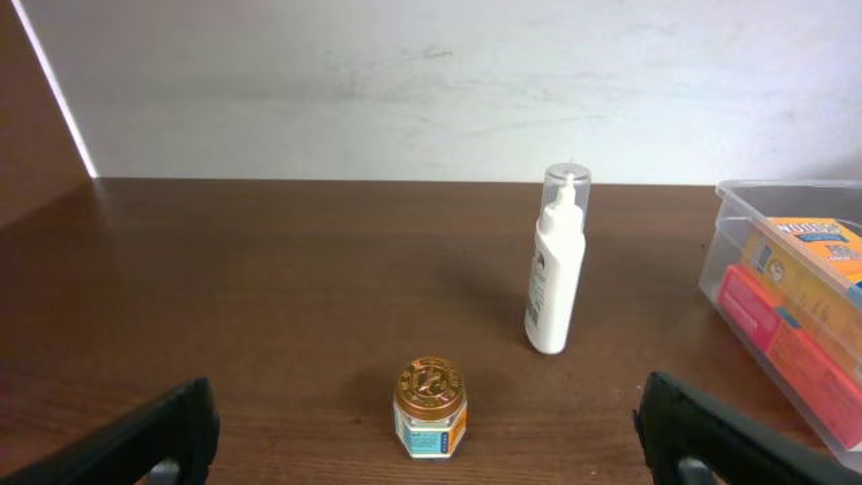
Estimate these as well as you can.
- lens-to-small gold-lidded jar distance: 10 in.
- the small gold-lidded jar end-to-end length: 2 in.
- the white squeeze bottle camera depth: 12 in.
